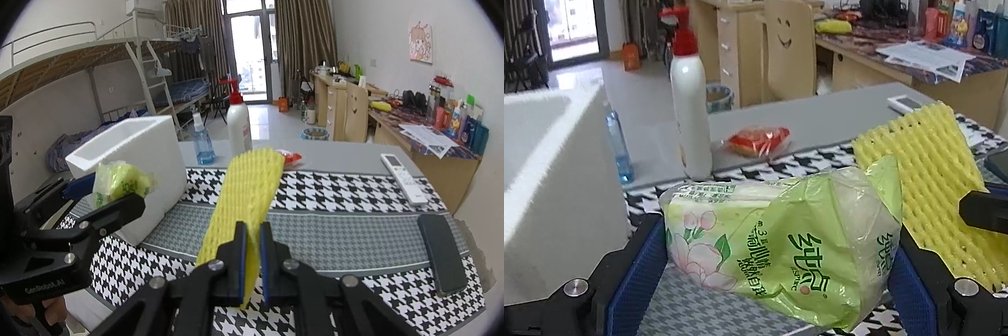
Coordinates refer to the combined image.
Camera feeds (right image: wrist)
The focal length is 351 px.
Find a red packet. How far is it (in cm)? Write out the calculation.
Location: (759, 138)
Edges: (726, 142), (785, 142)
Apparent size = 785 - 726 = 59 px
Actual size ~ 7.9 cm
Distance = focal length * actual size / apparent size = 351 * 7.9 / 59 = 47.0 cm
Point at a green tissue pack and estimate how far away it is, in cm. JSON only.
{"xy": [785, 241], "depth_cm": 9.5}
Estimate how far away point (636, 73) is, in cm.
305.6
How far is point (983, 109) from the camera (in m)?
1.014
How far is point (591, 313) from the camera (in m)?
0.067
